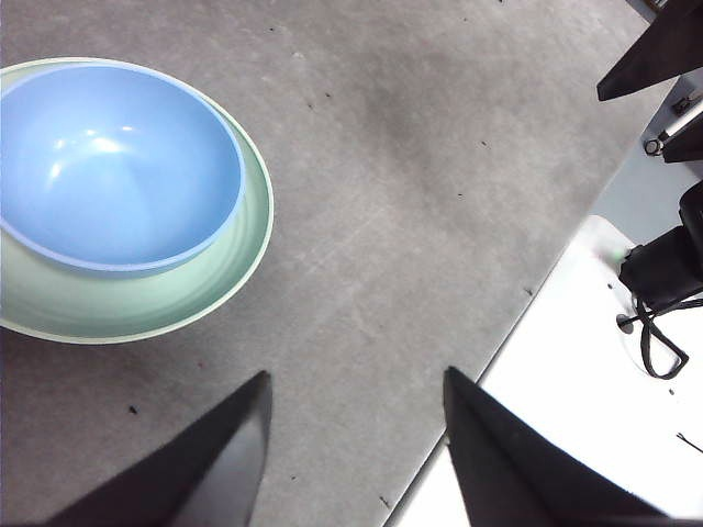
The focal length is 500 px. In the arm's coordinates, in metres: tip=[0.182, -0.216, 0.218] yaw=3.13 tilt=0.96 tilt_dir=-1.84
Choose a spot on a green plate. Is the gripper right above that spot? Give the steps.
Green plate: pixel (52, 302)
Where the gripper would land: (244, 493)
Gap right in the image ≈ -0.108 m
Gap up in the image ≈ 0.072 m
Image right, in the arm's axes = (cos(yaw), sin(yaw)) = (cos(3.13), sin(3.13)) = (-1.000, 0.012)
Image up, in the arm's axes = (-sin(yaw), cos(yaw)) = (-0.012, -1.000)
Move = gap right × image right + gap up × image up = -0.108 × (-1.000, 0.012) + 0.072 × (-0.012, -1.000) = (0.107, -0.073) m
Target = tip + move = (0.182, -0.216) + (0.107, -0.073) = (0.289, -0.289) m
Length of the move = √(0.107² + (-0.073)²) = 0.130 m
Lined up (within 0.02 m)? 0.130 ≥ 0.02, so no
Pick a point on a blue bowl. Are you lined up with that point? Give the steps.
Blue bowl: pixel (123, 167)
Where the gripper would land: (244, 493)
Gap right in the image ≈ -0.098 m
Gap up in the image ≈ 0.167 m
Image right, in the arm's axes = (cos(yaw), sin(yaw)) = (cos(3.13), sin(3.13)) = (-1.000, 0.012)
Image up, in the arm's axes = (-sin(yaw), cos(yaw)) = (-0.012, -1.000)
Move = gap right × image right + gap up × image up = -0.098 × (-1.000, 0.012) + 0.167 × (-0.012, -1.000) = (0.096, -0.168) m
Target = tip + move = (0.182, -0.216) + (0.096, -0.168) = (0.278, -0.384) m
Length of the move = √(0.096² + (-0.168)²) = 0.193 m
Lined up (within 0.02 m)? 0.193 ≥ 0.02, so no
